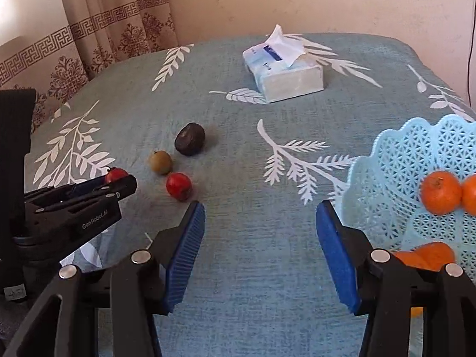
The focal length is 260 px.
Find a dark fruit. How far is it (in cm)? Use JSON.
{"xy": [189, 142], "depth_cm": 29.2}
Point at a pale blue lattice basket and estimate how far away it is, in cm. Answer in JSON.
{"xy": [412, 151], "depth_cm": 20.9}
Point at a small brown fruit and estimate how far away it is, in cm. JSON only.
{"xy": [159, 161], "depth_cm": 27.4}
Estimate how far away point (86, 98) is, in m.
0.49
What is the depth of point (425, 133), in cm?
20.7
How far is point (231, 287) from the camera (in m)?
0.17
